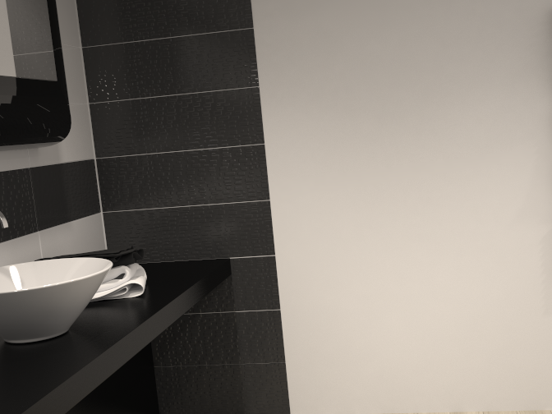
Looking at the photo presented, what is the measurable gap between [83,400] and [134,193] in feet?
3.67

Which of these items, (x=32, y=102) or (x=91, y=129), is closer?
(x=32, y=102)

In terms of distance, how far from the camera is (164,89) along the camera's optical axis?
366 cm

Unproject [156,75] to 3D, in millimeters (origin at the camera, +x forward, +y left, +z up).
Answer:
(3663, 594, 656)

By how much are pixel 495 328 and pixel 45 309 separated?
2.16 m

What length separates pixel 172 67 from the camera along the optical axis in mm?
3642

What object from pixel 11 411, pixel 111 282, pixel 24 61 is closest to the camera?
pixel 11 411

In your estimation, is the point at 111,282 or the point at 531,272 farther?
the point at 531,272

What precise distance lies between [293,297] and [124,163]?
1101 millimetres

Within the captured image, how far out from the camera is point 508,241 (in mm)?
3429

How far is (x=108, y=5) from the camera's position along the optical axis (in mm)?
3667

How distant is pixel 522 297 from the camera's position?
136 inches

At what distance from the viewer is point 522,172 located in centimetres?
338

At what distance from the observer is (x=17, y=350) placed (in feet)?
7.76

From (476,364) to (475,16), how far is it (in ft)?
5.45

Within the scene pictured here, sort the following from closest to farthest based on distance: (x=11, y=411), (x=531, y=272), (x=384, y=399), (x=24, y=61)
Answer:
(x=11, y=411) < (x=24, y=61) < (x=531, y=272) < (x=384, y=399)

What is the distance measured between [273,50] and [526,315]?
1.77m

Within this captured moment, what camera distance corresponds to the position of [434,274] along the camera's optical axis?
3.52m

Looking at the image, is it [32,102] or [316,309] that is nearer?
[32,102]

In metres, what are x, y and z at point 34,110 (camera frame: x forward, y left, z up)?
(2.77, 0.91, 0.36)

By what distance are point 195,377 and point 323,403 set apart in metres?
0.69

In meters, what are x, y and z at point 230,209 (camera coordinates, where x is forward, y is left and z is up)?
(3.67, 0.23, -0.01)

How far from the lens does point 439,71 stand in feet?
11.1
